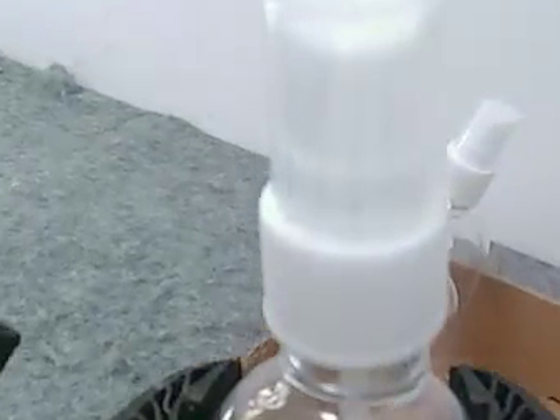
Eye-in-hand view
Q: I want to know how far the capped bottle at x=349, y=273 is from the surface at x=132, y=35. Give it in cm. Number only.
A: 52.2
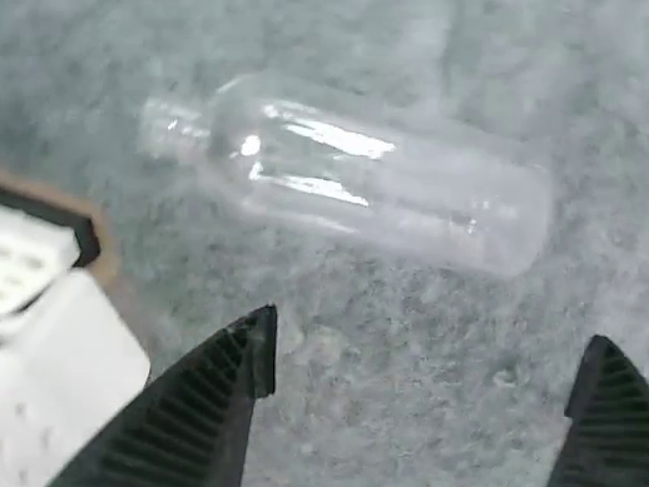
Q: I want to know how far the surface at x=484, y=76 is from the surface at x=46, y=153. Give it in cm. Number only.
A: 14.1
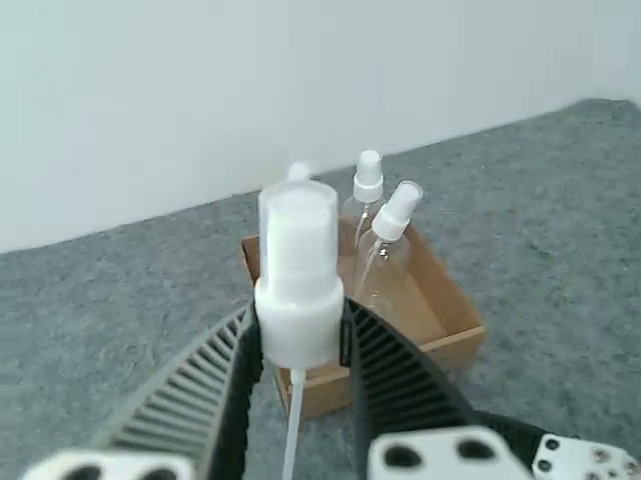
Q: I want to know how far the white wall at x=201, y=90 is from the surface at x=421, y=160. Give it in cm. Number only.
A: 29.3
